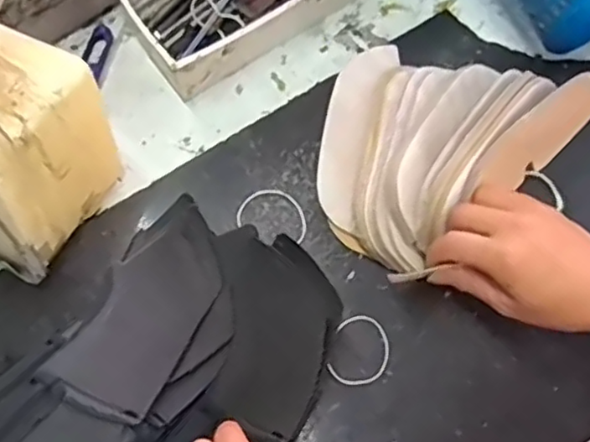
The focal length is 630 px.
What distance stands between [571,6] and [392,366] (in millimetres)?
285

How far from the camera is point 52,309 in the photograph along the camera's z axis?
1.539ft

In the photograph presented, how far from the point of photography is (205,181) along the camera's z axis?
0.508m

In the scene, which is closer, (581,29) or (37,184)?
(37,184)

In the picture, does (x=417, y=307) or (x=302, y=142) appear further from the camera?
(x=302, y=142)

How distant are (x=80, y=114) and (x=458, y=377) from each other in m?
0.323

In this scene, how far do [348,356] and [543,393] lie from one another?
14.2cm

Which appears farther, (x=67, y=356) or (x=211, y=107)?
(x=211, y=107)

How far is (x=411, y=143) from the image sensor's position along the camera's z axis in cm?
47.3

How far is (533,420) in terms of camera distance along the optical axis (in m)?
0.435

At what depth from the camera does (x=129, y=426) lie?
1.299 feet

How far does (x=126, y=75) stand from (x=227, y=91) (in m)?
0.090

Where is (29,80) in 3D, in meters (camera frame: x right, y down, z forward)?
(-0.171, -0.087, 0.422)

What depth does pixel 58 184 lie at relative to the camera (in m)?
0.449

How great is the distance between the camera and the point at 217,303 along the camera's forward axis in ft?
1.464

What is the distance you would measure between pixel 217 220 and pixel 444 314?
0.187m

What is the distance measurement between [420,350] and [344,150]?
0.163 meters

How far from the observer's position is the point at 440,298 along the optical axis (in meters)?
0.469

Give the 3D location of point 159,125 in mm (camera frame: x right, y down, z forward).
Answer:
(-115, -78, 552)

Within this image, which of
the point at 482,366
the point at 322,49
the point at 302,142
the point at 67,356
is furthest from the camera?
the point at 322,49

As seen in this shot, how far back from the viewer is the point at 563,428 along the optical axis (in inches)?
16.98

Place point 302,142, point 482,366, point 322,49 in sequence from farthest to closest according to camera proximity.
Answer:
point 322,49
point 302,142
point 482,366

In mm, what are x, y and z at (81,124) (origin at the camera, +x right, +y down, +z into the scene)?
(-147, -64, 449)
